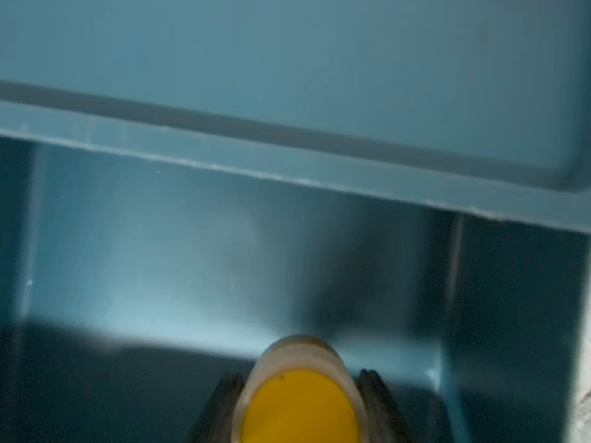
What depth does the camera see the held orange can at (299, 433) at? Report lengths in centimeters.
About 7.5cm.

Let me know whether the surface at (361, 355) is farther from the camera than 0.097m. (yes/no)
Yes

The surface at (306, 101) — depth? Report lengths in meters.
Approximately 0.062m.

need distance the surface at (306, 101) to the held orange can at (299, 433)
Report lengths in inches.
~2.7in

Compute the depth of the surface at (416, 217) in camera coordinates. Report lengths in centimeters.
About 12.7cm from the camera.

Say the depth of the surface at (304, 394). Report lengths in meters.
0.076m or so.

